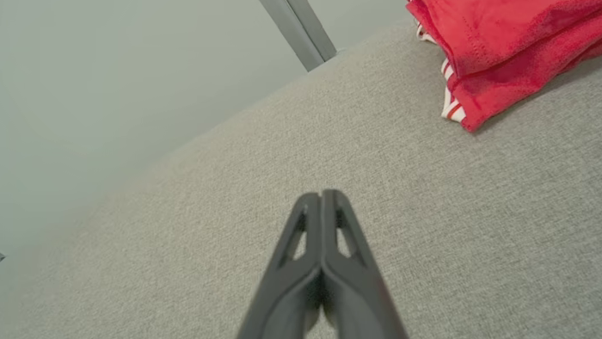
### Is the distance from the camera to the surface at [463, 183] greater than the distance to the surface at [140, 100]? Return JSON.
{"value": false}

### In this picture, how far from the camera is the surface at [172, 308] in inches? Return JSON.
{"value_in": 11.8}

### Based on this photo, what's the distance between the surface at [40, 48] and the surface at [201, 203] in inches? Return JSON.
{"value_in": 23.6}

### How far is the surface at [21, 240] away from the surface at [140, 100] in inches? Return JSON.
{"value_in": 21.5}

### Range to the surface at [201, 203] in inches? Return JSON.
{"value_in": 14.9}

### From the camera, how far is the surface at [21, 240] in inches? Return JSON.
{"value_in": 41.6}

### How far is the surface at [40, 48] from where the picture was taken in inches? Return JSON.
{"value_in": 30.2}

